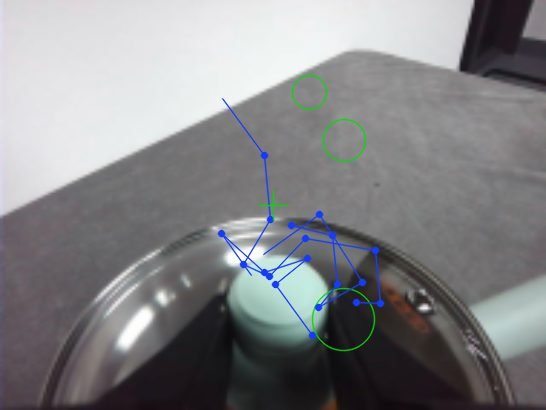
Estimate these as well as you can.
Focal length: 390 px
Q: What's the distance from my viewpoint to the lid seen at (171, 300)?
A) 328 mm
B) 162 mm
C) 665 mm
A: B
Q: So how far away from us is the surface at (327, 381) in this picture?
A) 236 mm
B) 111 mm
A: B
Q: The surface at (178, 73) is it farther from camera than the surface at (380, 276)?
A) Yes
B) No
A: A
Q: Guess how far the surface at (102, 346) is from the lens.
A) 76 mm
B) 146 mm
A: B
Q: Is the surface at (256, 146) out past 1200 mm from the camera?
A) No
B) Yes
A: A
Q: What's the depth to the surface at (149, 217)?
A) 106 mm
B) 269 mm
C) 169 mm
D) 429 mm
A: D
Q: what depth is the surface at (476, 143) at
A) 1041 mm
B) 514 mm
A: B
